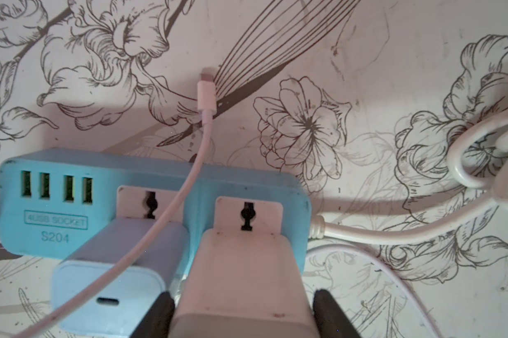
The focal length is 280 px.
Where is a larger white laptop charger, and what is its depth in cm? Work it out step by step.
Pixel: (243, 337)
Edges: (176, 309), (313, 318)
Span in pixels = sqrt((313 - 176)**2 + (318 - 309)**2) = 137 px
Physical span ~ 4.1 cm
Depth = focal length * physical span / span in pixels = 280 * 4.1 / 137 = 8.4 cm
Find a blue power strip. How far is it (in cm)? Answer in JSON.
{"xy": [58, 186], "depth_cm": 14.0}
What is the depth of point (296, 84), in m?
0.16
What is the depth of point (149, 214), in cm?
14.1
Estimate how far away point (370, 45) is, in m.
0.16
